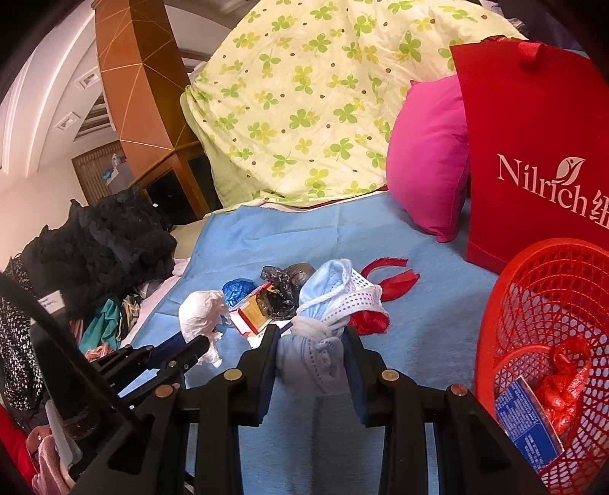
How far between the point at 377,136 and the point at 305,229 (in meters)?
0.53

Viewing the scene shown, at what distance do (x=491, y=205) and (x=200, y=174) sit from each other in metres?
1.20

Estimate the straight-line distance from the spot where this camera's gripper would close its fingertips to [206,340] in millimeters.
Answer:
117

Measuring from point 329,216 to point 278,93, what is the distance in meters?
0.67

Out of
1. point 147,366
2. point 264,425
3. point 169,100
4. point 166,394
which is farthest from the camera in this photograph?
point 169,100

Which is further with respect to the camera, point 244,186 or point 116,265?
point 244,186

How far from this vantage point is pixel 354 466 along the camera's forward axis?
0.536 feet

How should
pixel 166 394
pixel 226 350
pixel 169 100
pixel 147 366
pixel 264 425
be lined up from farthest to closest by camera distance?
pixel 169 100
pixel 226 350
pixel 264 425
pixel 147 366
pixel 166 394

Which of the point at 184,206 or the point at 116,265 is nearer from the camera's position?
the point at 116,265

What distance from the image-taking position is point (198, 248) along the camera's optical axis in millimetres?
755

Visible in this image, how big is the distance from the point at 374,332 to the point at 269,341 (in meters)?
0.21

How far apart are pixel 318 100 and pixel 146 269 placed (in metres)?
0.95

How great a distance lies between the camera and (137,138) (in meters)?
0.84

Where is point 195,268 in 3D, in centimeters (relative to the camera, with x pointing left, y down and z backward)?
(36.1, 0.1, -69.2)

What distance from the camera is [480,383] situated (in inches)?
3.45

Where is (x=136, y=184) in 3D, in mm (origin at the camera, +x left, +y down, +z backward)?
(941, -458, -968)

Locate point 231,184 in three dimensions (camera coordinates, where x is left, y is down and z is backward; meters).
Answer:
(0.392, -0.432, -1.108)

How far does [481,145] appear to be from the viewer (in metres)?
0.20

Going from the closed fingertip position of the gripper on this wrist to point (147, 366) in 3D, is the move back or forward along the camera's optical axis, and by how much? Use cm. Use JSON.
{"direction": "forward", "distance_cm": 2.6}

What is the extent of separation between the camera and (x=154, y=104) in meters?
0.73

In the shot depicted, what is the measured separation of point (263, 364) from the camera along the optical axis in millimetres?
88

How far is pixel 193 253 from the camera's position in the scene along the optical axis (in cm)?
74.7

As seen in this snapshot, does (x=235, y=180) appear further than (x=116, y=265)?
Yes

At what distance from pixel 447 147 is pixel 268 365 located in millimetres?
428

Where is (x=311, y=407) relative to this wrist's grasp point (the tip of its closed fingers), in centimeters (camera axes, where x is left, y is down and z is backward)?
(-0.3, 12.2, -10.3)

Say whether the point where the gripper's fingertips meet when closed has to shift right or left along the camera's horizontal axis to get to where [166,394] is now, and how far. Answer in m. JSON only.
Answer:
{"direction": "left", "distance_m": 0.050}

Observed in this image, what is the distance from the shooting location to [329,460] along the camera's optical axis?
0.17 metres
